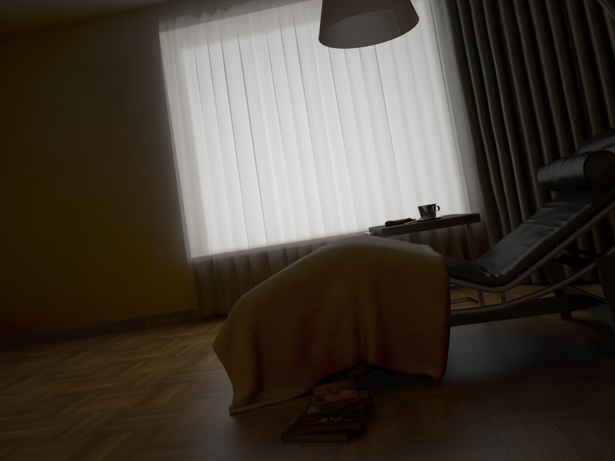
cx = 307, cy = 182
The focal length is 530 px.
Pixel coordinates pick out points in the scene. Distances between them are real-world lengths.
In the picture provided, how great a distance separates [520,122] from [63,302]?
3582 mm

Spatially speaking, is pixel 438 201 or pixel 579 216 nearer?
pixel 579 216

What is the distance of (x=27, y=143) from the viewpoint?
4238mm

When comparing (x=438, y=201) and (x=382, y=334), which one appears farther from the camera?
(x=438, y=201)

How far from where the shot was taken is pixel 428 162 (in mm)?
3682

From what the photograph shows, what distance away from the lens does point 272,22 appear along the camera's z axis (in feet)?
12.9

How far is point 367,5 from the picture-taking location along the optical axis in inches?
84.9

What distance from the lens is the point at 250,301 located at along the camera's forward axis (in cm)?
196

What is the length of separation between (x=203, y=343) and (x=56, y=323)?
1.69m

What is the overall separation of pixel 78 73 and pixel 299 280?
314 centimetres

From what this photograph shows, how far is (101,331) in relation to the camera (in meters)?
4.07

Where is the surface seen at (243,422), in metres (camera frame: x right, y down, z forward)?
(-0.21, 0.78, 1.74)

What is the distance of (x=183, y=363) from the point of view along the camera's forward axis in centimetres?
270

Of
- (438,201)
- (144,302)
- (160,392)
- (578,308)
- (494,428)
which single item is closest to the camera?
(494,428)

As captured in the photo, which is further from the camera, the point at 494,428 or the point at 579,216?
the point at 579,216

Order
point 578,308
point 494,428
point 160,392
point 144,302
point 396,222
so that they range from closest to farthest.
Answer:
point 494,428
point 578,308
point 160,392
point 396,222
point 144,302

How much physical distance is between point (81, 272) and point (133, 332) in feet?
2.11

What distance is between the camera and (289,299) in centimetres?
194

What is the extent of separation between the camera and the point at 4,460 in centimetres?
174

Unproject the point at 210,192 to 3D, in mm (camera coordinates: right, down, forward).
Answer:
(-716, 75, 3916)

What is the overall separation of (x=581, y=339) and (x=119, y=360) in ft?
7.81

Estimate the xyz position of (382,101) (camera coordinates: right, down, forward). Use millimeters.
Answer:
(529, -574, 3756)

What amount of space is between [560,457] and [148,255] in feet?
11.0
